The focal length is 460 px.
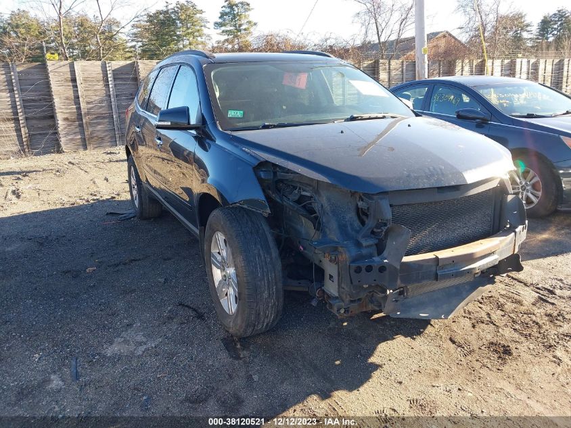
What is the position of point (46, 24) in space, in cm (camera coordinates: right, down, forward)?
(-889, -704, 1701)

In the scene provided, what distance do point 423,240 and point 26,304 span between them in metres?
3.32

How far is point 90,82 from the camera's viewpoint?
1195 centimetres

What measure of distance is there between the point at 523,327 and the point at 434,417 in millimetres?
1265

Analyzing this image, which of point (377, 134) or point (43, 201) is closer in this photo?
point (377, 134)

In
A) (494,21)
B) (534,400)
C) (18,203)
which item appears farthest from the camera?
(494,21)

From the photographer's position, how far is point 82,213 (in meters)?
6.66

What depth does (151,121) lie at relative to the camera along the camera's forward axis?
196 inches

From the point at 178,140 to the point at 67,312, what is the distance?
1.70m

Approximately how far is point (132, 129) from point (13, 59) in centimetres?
1436

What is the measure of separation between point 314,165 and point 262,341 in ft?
4.35

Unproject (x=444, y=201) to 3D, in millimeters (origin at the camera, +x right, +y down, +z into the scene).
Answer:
(981, -79, 2818)

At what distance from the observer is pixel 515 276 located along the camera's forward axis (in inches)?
163

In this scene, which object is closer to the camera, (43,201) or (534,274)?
(534,274)

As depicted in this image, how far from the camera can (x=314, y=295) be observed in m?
2.80

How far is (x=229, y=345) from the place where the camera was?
318 centimetres

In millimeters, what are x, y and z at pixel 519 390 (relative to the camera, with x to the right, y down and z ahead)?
(1354, 1023, 2649)

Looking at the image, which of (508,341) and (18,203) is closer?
(508,341)

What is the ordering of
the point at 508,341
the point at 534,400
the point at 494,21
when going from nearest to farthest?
the point at 534,400, the point at 508,341, the point at 494,21

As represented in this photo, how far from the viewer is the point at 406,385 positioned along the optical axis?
2736 millimetres

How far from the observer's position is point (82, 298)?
4.00 metres

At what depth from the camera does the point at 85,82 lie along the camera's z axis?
1189 centimetres

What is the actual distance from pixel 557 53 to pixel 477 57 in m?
5.35
